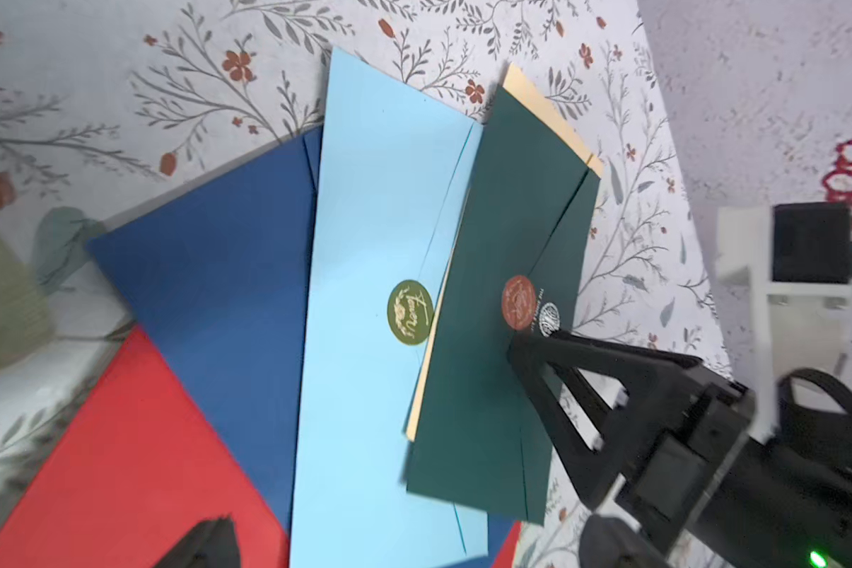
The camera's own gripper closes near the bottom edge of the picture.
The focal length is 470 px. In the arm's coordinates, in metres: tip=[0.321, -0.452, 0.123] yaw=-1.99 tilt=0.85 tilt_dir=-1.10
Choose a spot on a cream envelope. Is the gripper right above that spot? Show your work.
Cream envelope: pixel (547, 105)
Where the gripper would land: (256, 453)
Offset right in the picture ≈ 0.176 m
Offset up in the picture ≈ 0.186 m
Picture right, in the arm's axes = (cos(yaw), sin(yaw)) = (cos(-1.99), sin(-1.99)) = (-0.407, -0.913)
Picture up, in the arm's axes = (-sin(yaw), cos(yaw)) = (0.913, -0.407)
Move = offset right × picture right + offset up × picture up = 0.176 × (-0.407, -0.913) + 0.186 × (0.913, -0.407) = (0.098, -0.236) m
Goal = tip + move = (0.321, -0.452) + (0.098, -0.236) = (0.419, -0.688) m
Length of the move = √(0.098² + (-0.236)²) = 0.256 m
Lined up (within 0.02 m)? 0.256 ≥ 0.02, so no
